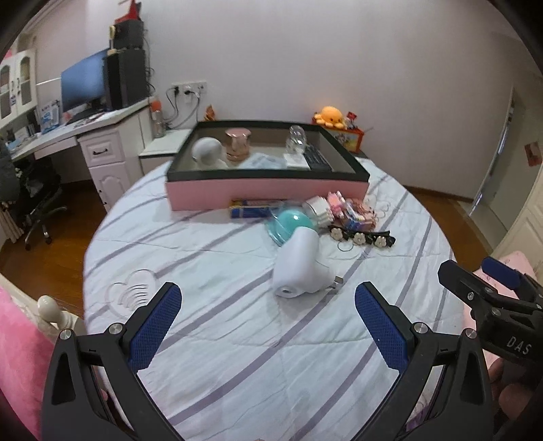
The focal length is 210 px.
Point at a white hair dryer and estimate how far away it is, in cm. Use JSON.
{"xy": [299, 265], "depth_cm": 17.1}
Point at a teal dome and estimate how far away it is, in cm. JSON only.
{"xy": [288, 224], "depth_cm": 23.3}
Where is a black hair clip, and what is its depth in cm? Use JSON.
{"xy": [360, 237], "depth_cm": 24.4}
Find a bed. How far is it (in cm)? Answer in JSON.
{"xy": [238, 339], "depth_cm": 15.5}
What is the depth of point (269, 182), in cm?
26.0
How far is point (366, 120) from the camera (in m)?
1.340
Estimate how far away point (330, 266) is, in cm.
18.6
